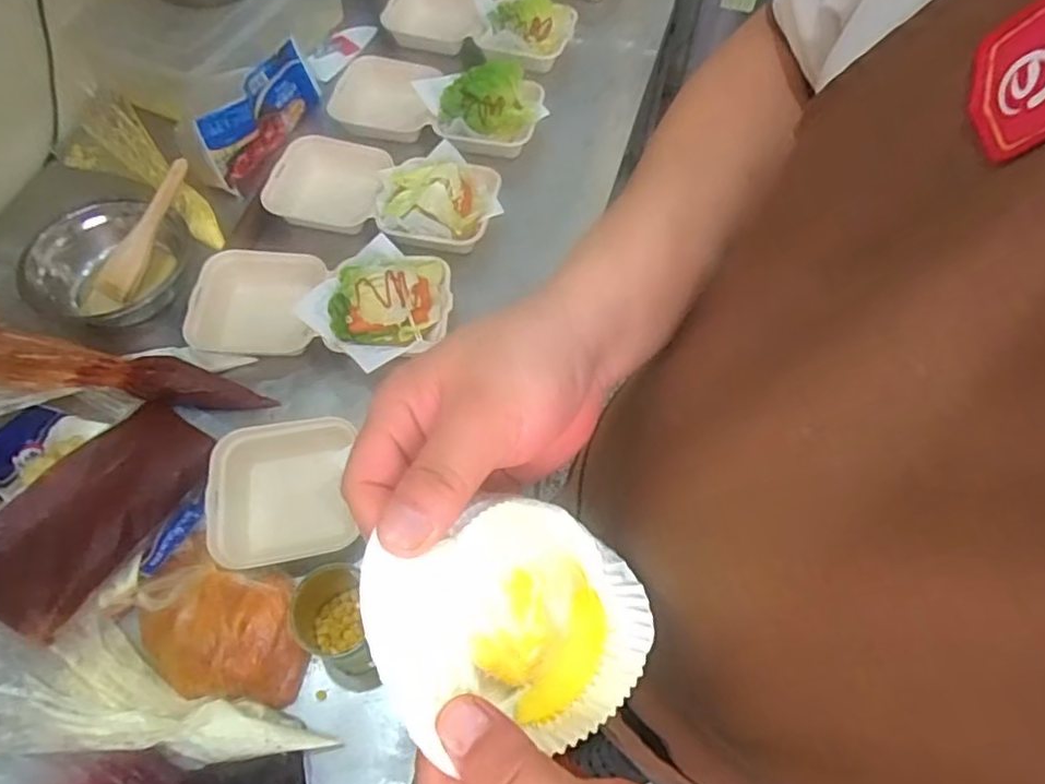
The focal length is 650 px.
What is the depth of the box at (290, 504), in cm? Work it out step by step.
Edge pixels: (282, 421), (282, 566)
Real size ≈ 14.9 cm
Size in pixels = 566 − 421 = 145 px
Depth = focal length × real size ÷ size in pixels = 650 × 14.9 ÷ 145 = 66.8 cm
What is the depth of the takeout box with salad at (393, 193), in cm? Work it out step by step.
Edge pixels: (268, 177), (501, 210)
Real size ≈ 32.3 cm
Size in pixels = √((501 − 268)² + (210 − 177)²) = 235 px
Depth = focal length × real size ÷ size in pixels = 650 × 32.3 ÷ 235 = 89.3 cm
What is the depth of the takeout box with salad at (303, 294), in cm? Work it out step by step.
Edge pixels: (187, 303), (452, 303)
Real size ≈ 32.3 cm
Size in pixels = 452 − 187 = 265 px
Depth = focal length × real size ÷ size in pixels = 650 × 32.3 ÷ 265 = 79.2 cm
